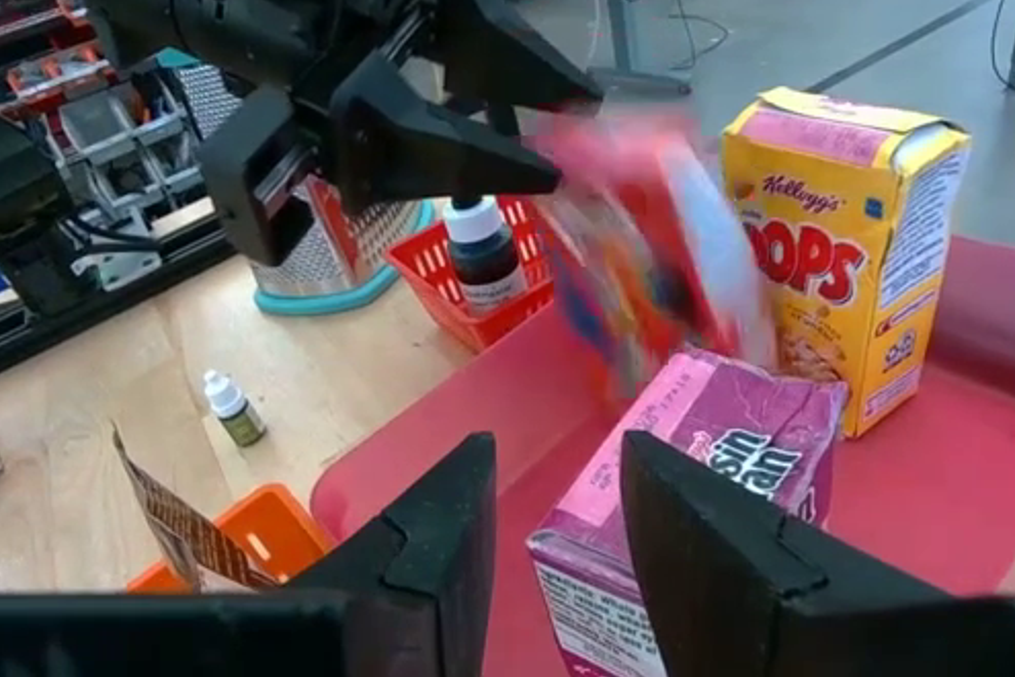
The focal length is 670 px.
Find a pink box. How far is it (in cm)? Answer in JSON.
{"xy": [749, 421], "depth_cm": 15.1}
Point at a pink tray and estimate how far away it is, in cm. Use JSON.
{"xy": [950, 476], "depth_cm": 26.0}
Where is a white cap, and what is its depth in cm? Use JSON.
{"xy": [476, 220], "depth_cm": 31.9}
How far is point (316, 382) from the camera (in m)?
0.411
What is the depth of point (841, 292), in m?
0.245
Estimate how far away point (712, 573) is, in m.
0.071
